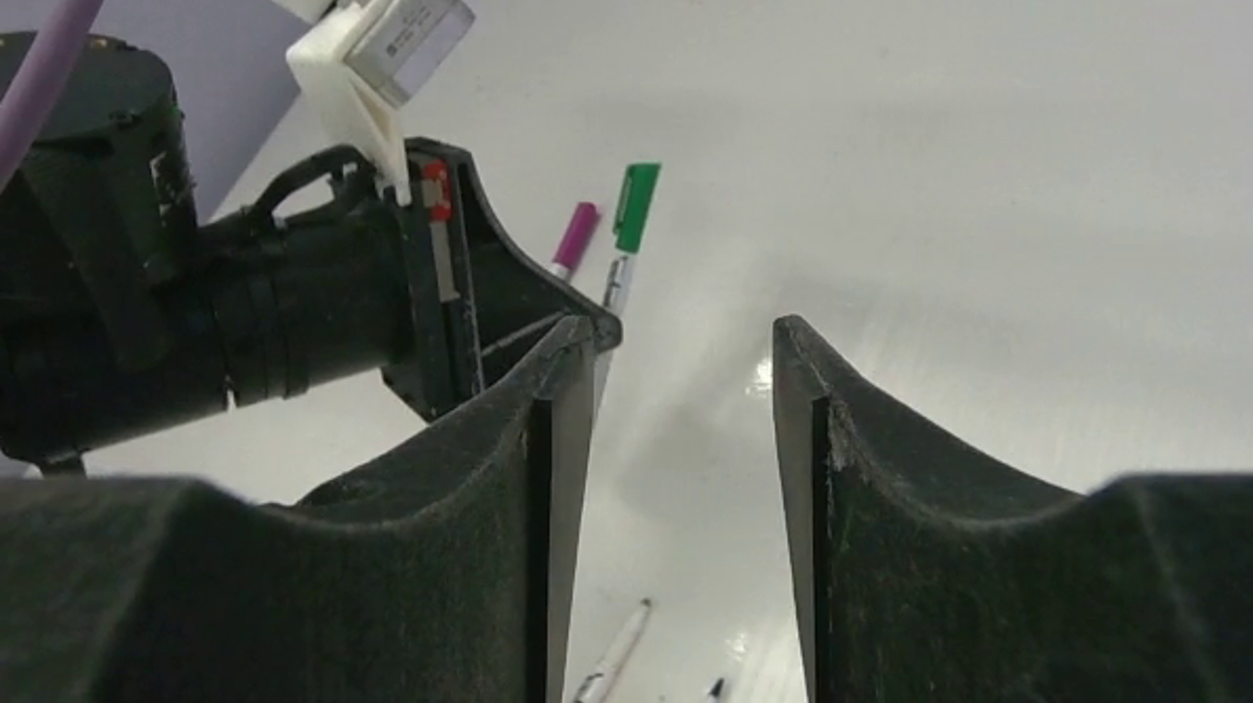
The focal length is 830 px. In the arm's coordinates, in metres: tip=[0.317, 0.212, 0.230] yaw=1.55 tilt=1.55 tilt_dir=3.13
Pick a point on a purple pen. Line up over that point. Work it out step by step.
Purple pen: at (582, 226)
Where the gripper would land: (940, 606)
Gap right in the picture ≈ -0.163 m
Gap up in the picture ≈ 0.224 m
Picture right, in the arm's axes = (cos(yaw), sin(yaw)) = (cos(1.55), sin(1.55)) = (0.021, 1.000)
Picture up, in the arm's axes = (-sin(yaw), cos(yaw)) = (-1.000, 0.021)
Move = gap right × picture right + gap up × picture up = -0.163 × (0.021, 1.000) + 0.224 × (-1.000, 0.021) = (-0.227, -0.158) m
New position = tip + move = (0.317, 0.212) + (-0.227, -0.158) = (0.090, 0.054) m
Distance to move = √((-0.227)² + (-0.158)²) = 0.277 m
Already lined up (within 0.02 m)? 0.277 ≥ 0.02, so no
